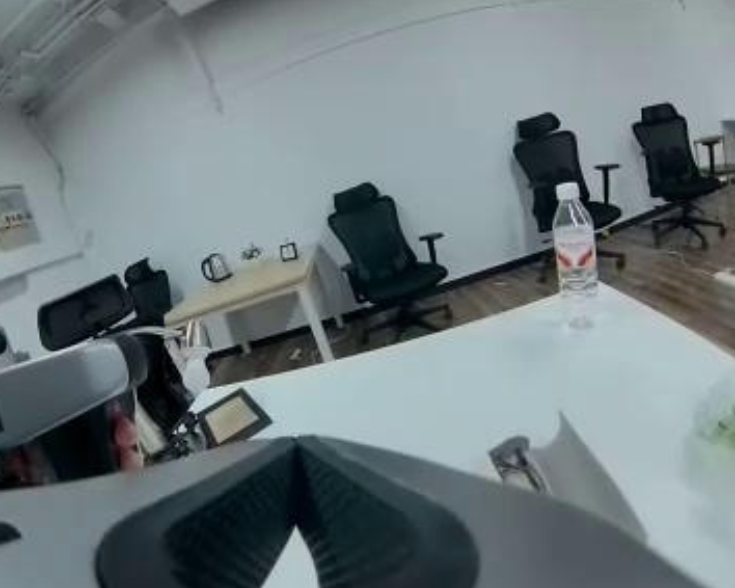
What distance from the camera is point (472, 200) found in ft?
7.83

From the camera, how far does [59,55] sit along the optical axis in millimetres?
1394

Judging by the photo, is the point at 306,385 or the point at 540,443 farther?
the point at 306,385

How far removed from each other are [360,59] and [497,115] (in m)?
1.12

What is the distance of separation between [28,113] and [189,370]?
3408 mm

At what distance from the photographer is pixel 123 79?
175.0 cm

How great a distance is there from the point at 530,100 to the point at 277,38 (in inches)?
79.42

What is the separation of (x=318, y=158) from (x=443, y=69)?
1.18 metres

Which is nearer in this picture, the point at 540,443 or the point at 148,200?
the point at 540,443

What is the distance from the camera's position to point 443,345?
0.57m

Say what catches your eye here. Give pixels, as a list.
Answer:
- case (594,483)
- glasses (518,462)

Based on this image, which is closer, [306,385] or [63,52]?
[306,385]

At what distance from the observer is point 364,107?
2.10 meters

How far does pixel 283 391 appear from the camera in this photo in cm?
56.6

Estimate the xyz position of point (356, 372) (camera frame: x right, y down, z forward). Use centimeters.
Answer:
(-1.8, 14.5, 56.6)

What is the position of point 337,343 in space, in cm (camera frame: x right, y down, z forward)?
(-21.9, 37.7, 232.9)

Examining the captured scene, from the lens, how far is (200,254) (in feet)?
7.44

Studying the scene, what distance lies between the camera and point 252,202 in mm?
2211
